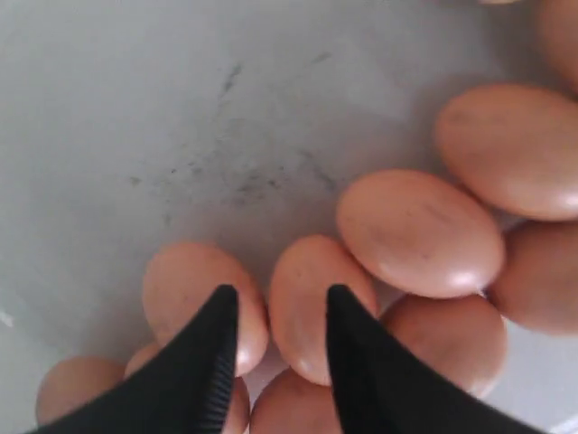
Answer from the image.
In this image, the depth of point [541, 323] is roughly 154 mm.
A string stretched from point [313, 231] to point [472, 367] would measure 78 mm.
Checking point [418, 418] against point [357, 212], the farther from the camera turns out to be point [357, 212].
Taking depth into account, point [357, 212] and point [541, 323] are 73 mm apart.
